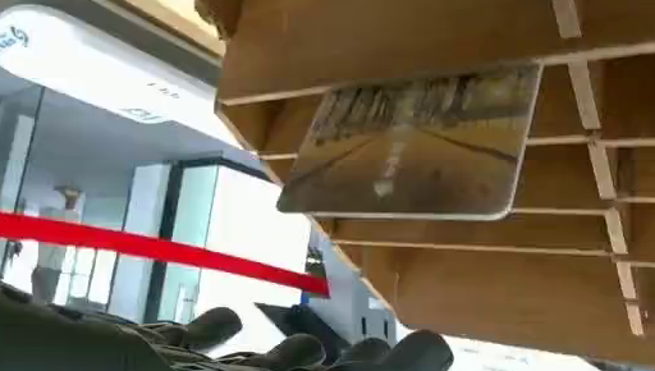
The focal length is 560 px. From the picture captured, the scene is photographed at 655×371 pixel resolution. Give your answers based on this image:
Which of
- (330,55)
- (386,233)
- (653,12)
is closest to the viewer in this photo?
(653,12)

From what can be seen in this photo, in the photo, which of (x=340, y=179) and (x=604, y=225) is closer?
(x=340, y=179)

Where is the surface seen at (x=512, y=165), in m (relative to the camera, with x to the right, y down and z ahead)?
(0.031, -0.003, 0.095)

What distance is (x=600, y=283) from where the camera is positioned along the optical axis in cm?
21.3

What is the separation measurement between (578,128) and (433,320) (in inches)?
5.28

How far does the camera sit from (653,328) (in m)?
0.196

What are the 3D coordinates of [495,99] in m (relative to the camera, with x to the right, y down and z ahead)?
(0.032, -0.016, 0.107)

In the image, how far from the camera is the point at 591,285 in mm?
214

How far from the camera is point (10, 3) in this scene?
23.3 centimetres

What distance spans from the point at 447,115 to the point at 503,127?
0.041 ft

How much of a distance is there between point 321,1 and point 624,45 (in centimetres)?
7.2

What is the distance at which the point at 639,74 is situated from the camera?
0.396ft

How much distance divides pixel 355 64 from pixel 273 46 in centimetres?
2.9

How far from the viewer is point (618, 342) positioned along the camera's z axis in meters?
0.199

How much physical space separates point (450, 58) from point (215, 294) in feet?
11.776

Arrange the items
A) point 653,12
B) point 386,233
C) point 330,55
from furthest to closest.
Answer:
point 386,233
point 330,55
point 653,12

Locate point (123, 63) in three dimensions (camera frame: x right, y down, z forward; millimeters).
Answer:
(-98, -58, 262)

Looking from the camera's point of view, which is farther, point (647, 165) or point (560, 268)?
point (560, 268)

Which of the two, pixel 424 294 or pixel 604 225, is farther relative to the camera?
pixel 424 294

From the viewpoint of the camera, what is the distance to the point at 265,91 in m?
0.143

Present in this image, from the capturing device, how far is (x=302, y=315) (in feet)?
4.982

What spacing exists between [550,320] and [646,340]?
0.032 metres

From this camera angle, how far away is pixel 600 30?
3.92 inches
